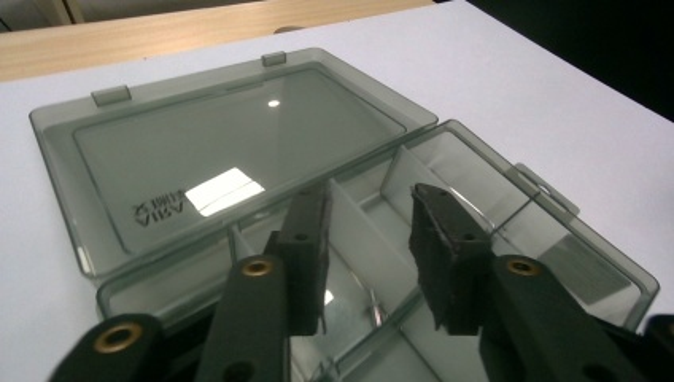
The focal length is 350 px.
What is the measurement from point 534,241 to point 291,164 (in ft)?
0.485

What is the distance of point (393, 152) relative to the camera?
18.5 centimetres

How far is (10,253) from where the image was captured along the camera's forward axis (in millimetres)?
152

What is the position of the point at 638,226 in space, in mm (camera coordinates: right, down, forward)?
(212, 25, 241)

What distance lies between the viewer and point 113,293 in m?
0.116

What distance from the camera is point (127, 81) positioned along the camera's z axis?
0.760ft

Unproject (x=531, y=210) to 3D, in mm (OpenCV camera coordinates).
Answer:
(108, 11, 190)

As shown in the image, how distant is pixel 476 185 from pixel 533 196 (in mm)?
31

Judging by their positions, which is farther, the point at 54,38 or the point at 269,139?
the point at 54,38

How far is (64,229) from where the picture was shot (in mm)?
163

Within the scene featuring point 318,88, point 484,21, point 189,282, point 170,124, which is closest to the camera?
point 189,282

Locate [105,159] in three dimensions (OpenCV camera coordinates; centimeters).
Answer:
(-12.7, -1.7, 18.8)

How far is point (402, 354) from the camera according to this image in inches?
6.13

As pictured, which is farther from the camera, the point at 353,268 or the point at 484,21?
the point at 484,21

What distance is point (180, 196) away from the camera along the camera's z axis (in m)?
0.181

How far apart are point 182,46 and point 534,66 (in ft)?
1.175

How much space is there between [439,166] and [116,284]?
18.0cm

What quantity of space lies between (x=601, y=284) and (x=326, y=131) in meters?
0.178

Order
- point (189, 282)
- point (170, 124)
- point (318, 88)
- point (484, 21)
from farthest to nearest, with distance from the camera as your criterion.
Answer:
point (484, 21)
point (318, 88)
point (170, 124)
point (189, 282)

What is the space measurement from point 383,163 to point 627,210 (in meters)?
0.197

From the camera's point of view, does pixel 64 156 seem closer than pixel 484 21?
Yes

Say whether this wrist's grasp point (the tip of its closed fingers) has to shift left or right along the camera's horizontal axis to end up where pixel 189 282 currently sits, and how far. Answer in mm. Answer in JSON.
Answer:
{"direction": "left", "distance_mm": 77}

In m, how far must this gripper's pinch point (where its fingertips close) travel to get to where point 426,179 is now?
0.076

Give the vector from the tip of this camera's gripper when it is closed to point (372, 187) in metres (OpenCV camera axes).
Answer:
(0.011, -0.010, 0.092)

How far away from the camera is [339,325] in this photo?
0.157 metres

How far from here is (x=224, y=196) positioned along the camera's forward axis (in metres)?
0.188

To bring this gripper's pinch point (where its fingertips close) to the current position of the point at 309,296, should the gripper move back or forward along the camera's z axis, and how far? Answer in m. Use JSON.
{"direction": "back", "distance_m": 0.044}
